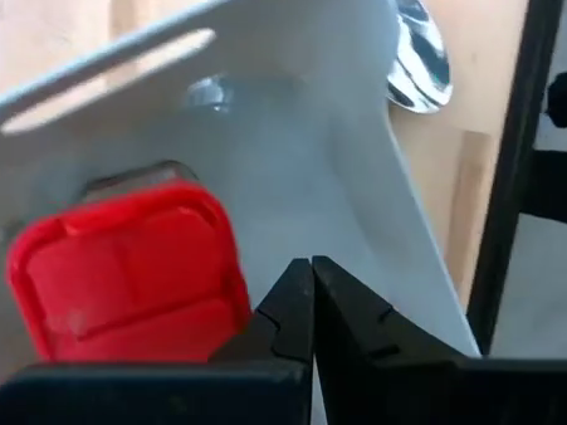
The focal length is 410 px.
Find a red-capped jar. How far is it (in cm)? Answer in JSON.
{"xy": [128, 274], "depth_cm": 8.7}
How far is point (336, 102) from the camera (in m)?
0.155
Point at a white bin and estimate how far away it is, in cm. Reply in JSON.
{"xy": [370, 136], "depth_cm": 13.9}
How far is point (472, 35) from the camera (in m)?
0.190
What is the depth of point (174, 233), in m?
0.088
